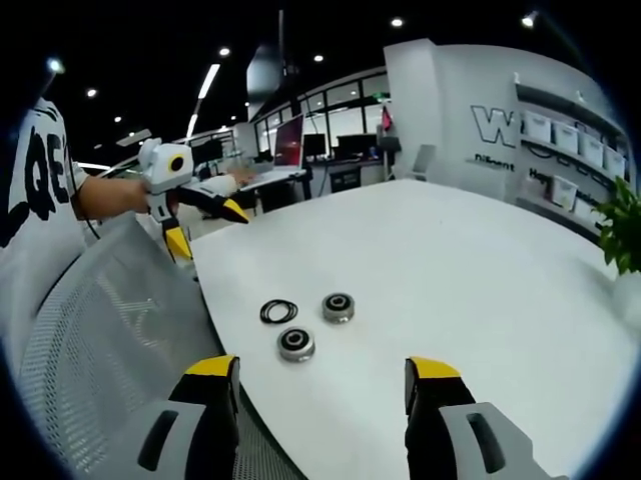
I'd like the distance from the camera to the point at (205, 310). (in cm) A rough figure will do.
Around 31 cm.
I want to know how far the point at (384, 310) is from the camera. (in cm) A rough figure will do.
Around 27 cm.
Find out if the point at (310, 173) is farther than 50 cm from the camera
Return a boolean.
True
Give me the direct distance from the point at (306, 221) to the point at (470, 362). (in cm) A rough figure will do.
Around 52 cm.
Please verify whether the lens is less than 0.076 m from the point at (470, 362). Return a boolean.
False
